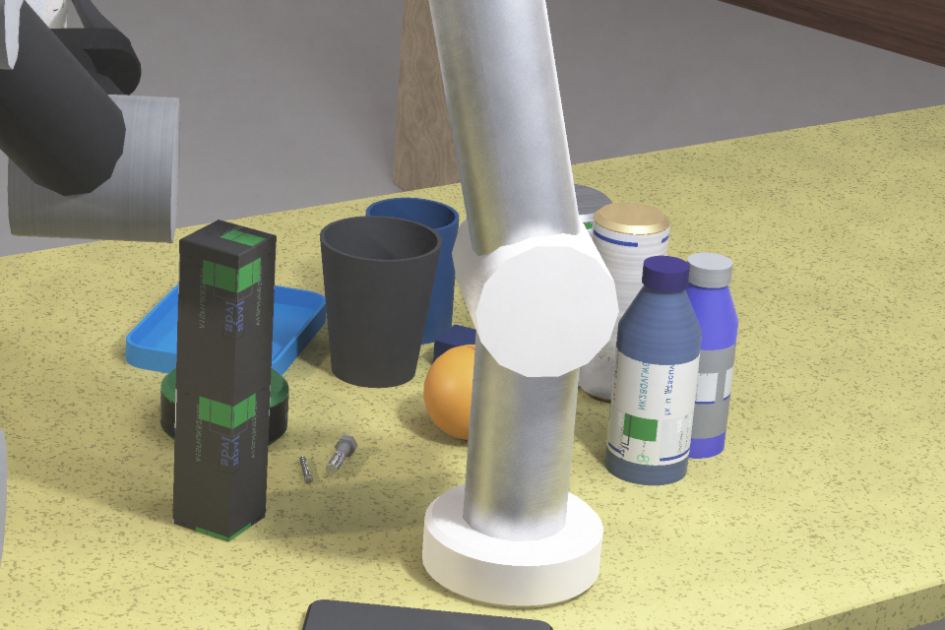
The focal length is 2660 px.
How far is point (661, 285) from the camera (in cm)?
170.8
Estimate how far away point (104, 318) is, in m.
1.941
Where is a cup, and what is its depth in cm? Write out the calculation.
Pixel: (377, 296)
Edge pixels: (380, 216), (380, 387)
Size in the image = 387 - 216 = 171 px
Actual size ≈ 12.3 cm
Distance = focal length * actual size / size in the image = 2660 * 12.3 / 171 = 191.3 cm
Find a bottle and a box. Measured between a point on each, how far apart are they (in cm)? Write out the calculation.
Bottle: pixel (655, 379), depth ≈ 172.0 cm
Box: pixel (223, 378), depth ≈ 160.0 cm
Difference across the image ≈ 26.7 cm
Depth difference = 172.0 - 160.0 = 12.0 cm
Distance = sqrt(difference across the image^2 + depth difference^2) = sqrt(26.7^2 + 12.0^2) = 29.3 cm
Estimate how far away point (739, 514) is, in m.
1.720
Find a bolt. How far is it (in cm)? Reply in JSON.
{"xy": [342, 453], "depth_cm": 174.2}
